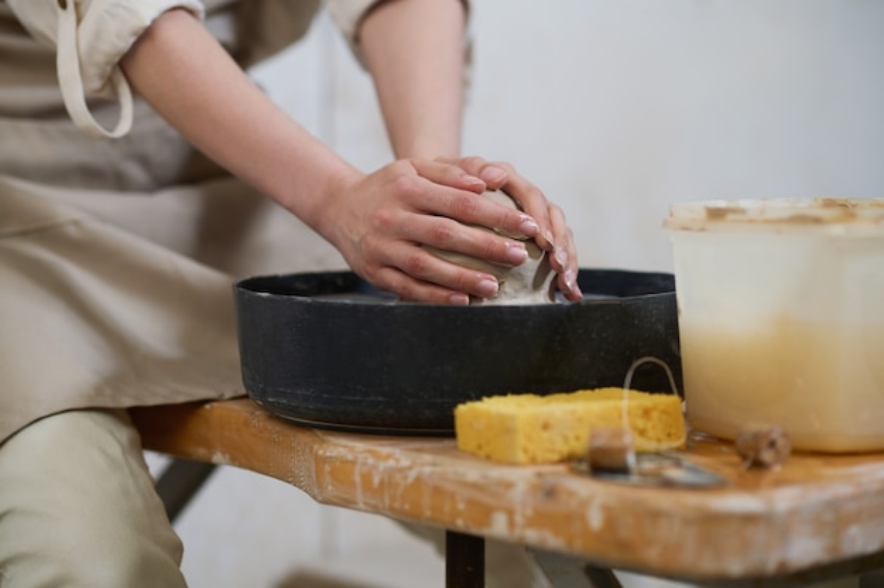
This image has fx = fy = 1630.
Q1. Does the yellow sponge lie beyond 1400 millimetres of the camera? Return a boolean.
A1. False

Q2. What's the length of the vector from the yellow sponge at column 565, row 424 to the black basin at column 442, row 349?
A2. 105 millimetres

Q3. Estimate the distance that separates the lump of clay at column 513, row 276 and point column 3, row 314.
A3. 433 millimetres

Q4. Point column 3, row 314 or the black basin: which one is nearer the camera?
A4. The black basin

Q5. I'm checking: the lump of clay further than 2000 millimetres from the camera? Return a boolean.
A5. False

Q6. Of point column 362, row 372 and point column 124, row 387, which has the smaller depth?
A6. Point column 362, row 372

